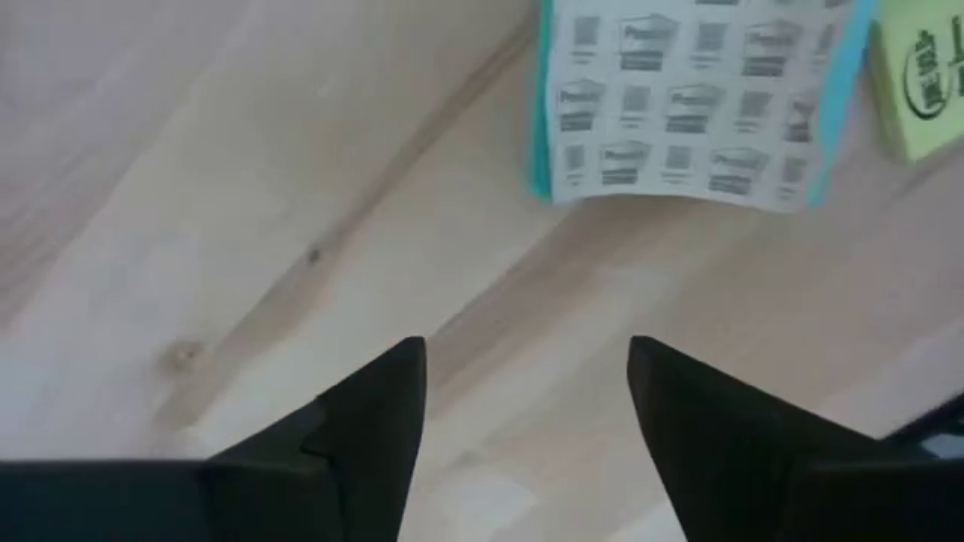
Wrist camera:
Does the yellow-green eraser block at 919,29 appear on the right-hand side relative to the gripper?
yes
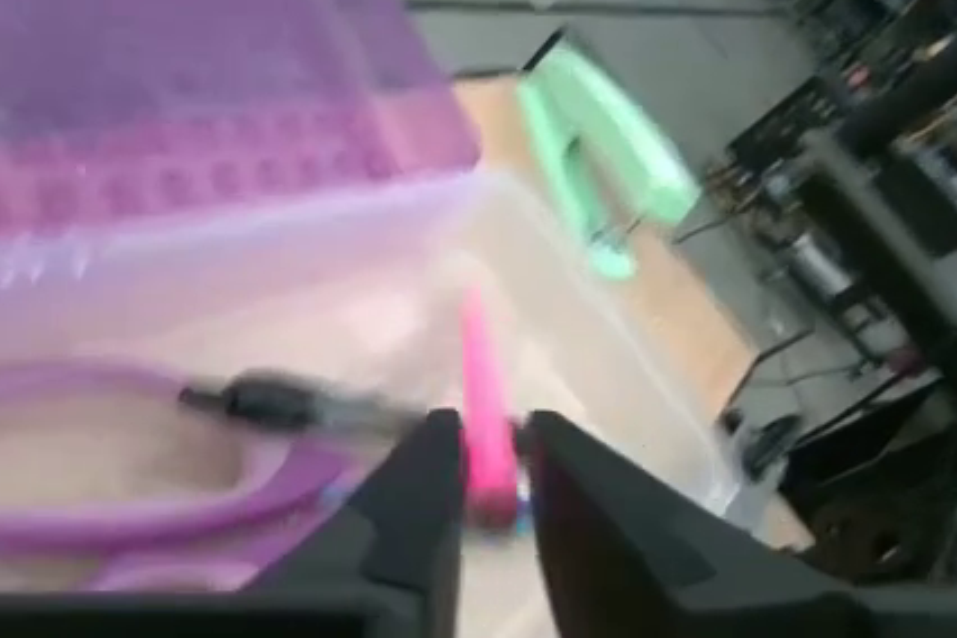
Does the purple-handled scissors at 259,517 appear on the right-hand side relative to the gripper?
no
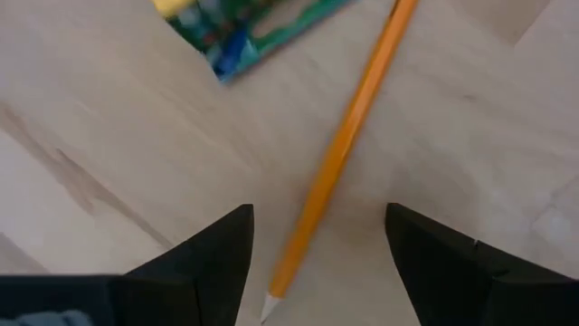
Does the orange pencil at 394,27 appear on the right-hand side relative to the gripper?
yes
